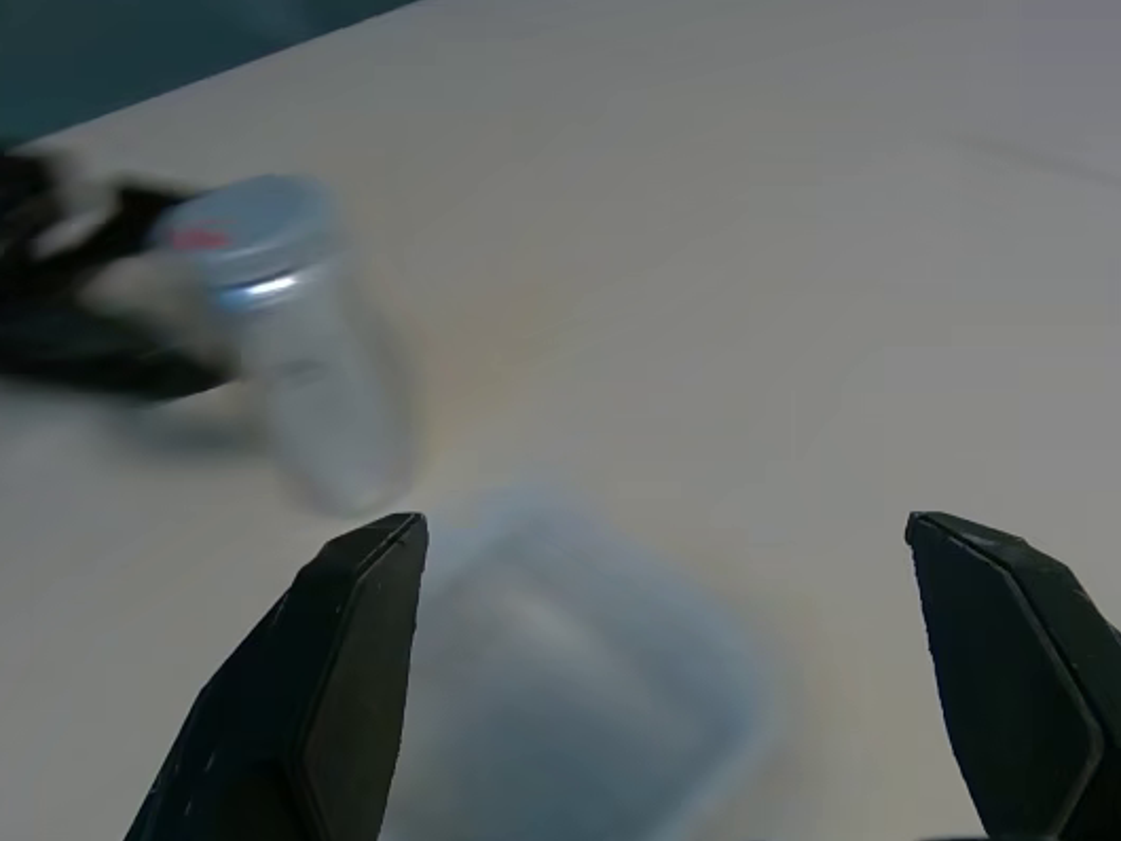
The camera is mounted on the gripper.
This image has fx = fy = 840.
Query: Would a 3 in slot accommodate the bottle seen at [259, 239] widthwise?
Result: Yep
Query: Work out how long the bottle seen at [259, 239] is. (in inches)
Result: 4.8
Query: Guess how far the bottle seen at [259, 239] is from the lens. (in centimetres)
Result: 25.1
